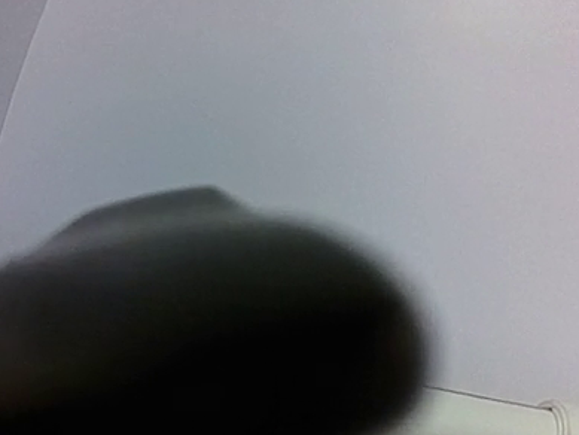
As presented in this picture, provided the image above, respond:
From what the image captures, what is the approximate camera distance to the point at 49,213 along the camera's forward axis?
1.853 ft

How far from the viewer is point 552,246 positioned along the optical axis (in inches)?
18.99

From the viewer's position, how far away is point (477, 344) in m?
0.480

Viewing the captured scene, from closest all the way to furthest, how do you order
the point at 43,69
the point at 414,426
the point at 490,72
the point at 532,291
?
the point at 414,426 → the point at 532,291 → the point at 490,72 → the point at 43,69

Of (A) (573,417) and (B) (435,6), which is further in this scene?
(B) (435,6)

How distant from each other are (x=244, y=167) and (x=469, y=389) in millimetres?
327

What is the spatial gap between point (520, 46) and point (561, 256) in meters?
0.234

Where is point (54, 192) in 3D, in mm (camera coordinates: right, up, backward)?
(-280, 34, -568)

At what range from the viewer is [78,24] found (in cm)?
59.6

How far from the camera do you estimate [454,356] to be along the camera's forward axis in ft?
1.579

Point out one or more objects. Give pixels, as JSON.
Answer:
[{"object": "tap", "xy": [104, 373]}]

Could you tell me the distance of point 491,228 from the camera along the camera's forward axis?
49.4cm

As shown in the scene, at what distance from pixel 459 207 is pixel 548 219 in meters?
0.098

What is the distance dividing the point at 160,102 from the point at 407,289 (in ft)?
1.114

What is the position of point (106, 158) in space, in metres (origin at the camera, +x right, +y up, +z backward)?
(-0.210, 0.071, -0.563)

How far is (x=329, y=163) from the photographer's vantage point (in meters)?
0.526

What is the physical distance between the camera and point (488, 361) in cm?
47.6

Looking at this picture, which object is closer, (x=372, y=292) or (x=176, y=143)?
(x=372, y=292)
